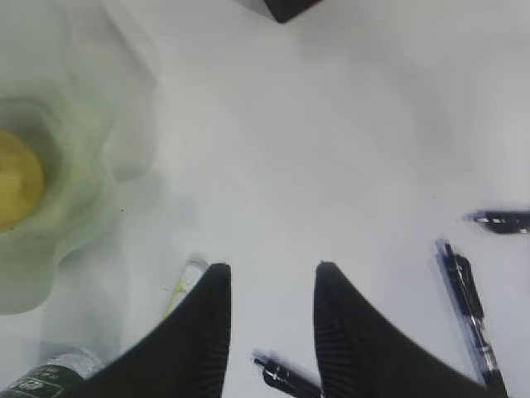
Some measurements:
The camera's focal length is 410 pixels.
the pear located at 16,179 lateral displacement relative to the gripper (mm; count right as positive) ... -165
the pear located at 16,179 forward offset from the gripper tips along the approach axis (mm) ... 148
